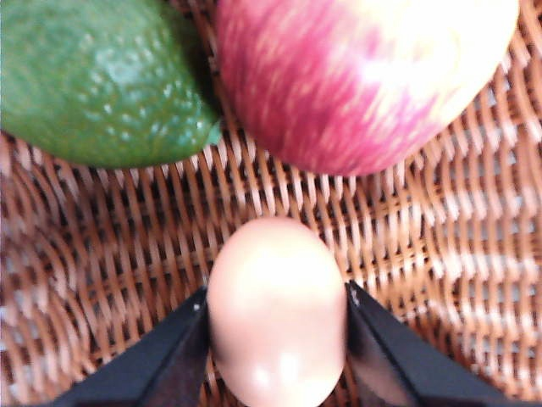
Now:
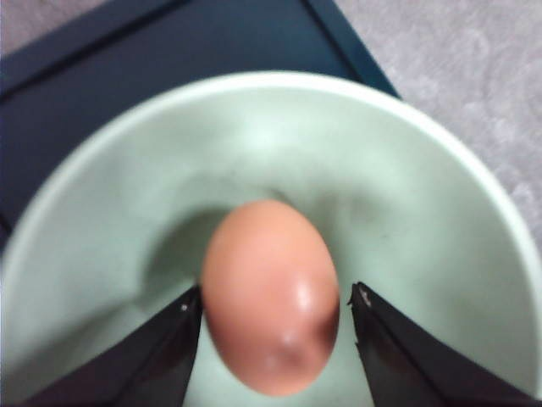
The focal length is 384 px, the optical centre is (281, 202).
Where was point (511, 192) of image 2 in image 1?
out of view
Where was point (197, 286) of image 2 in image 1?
on the gripper
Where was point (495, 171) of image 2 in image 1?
out of view
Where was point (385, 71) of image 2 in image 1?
out of view
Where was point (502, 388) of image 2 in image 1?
on the gripper
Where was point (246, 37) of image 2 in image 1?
out of view
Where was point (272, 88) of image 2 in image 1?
out of view
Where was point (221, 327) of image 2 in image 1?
moved
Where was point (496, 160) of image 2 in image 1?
out of view
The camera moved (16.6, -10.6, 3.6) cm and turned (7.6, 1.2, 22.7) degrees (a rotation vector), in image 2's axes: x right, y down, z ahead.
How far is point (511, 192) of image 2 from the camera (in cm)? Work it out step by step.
Match in image 1: out of view, so can't triangulate
Depth ≈ 17.3 cm
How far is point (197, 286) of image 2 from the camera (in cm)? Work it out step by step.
Match in image 1: it moves with the camera, so can't triangulate
Depth ≈ 12.3 cm
